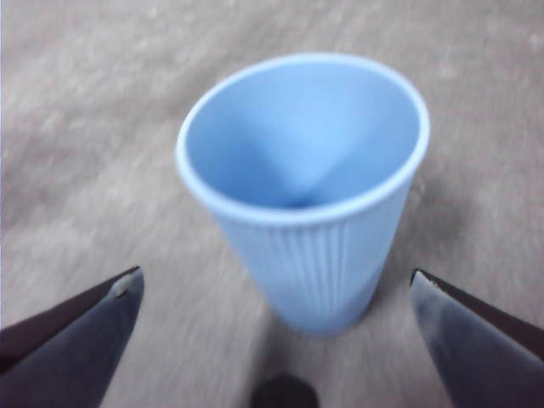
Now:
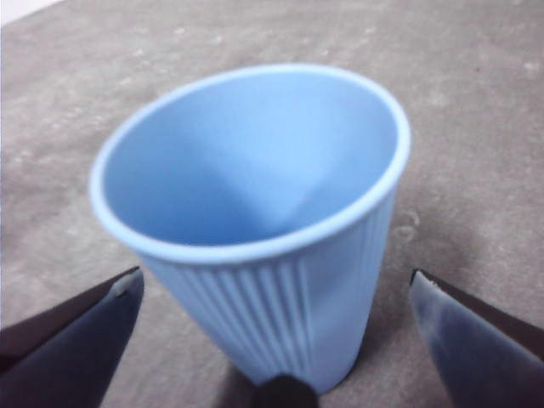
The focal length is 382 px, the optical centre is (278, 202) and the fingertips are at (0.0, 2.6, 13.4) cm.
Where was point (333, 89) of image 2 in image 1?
[361, 79]
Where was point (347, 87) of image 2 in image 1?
[374, 78]
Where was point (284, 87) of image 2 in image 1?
[319, 77]
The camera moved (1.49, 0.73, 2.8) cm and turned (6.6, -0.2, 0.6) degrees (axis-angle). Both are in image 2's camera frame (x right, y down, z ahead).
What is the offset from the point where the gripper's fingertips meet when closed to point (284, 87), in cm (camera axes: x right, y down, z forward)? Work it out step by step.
In image 1: (319, 77)
Lens distortion: small
Without the rotation = (319, 77) rotated by (-6.6, 0.2, -0.6) degrees = (318, 124)
Shift in y = 124 − 87 = 37 px
Pixels from centre = 124 − 202 = -78 px
Depth = (focal length × move down − pixels from centre × move ahead) / shift = (382 × 0.73 − (-78) × 2.8) / 37 = (278.86 − (-218.4)) / 37 = 497.26 / 37 = 13.4 cm
Right of the camera = (x − centre x) × depth / focal length = (284 − 278) × 13.4 / 382 = 0.2 cm
Down from the camera = (y − centre y) × depth / focal length = (87 − 202) × 13.4 / 382 = -4.0 cm
Offset = (right, down, depth) − fingertips = (0.2, -4.0, 13.4) − (0.0, 2.6, 13.4) = (0.2, -6.6, 0.0) cm
Between the fingers? no
